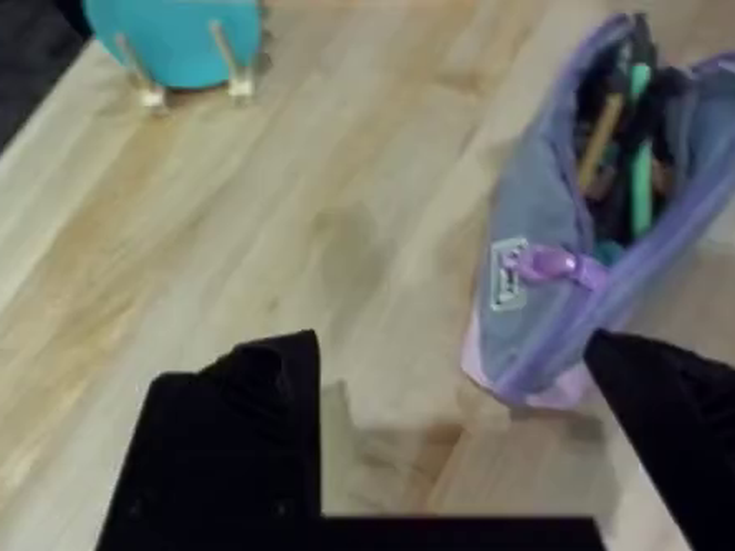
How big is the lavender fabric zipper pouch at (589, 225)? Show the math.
Physical span ≈ 22.0 cm
Opposite edges: (488, 388), (688, 68)
Span in pixels = √((688 − 488)² + (388 − 68)²) = 377 px
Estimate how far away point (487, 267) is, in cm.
34.6
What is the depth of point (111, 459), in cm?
38.7
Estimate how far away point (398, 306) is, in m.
0.388
